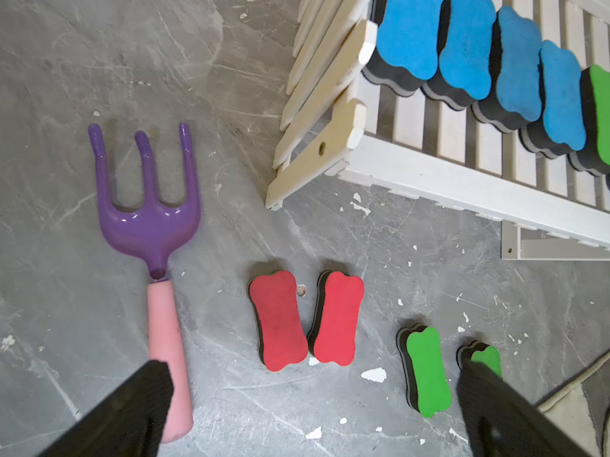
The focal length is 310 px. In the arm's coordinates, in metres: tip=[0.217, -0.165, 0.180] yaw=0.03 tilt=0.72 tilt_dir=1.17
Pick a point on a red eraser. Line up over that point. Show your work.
Red eraser: at (272, 288)
Spot straight below the gripper: (238, 306)
Gap right in the image ≈ 0.024 m
Gap up in the image ≈ 0.013 m
Image right, in the arm's axes = (cos(yaw), sin(yaw)) = (cos(0.03), sin(0.03)) = (1.000, 0.030)
Image up, in the arm's axes = (-sin(yaw), cos(yaw)) = (-0.030, 1.000)
Move = gap right × image right + gap up × image up = 0.024 × (1.000, 0.030) + 0.013 × (-0.030, 1.000) = (0.024, 0.014) m
New position = tip + move = (0.217, -0.165) + (0.024, 0.014) = (0.241, -0.151) m
Length of the move = √(0.024² + 0.014²) = 0.028 m
Lined up already (within 0.02 m)? 0.028 ≥ 0.02, so no
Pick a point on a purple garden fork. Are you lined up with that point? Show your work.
Purple garden fork: at (149, 231)
Spot straight below the gripper: (238, 306)
Gap right in the image ≈ -0.070 m
Gap up in the image ≈ 0.056 m
Image right, in the arm's axes = (cos(yaw), sin(yaw)) = (cos(0.03), sin(0.03)) = (1.000, 0.030)
Image up, in the arm's axes = (-sin(yaw), cos(yaw)) = (-0.030, 1.000)
Move = gap right × image right + gap up × image up = -0.070 × (1.000, 0.030) + 0.056 × (-0.030, 1.000) = (-0.072, 0.054) m
New position = tip + move = (0.217, -0.165) + (-0.072, 0.054) = (0.145, -0.111) m
Length of the move = √((-0.072)² + 0.054²) = 0.090 m
Lined up (within 0.02 m)? 0.090 ≥ 0.02, so no
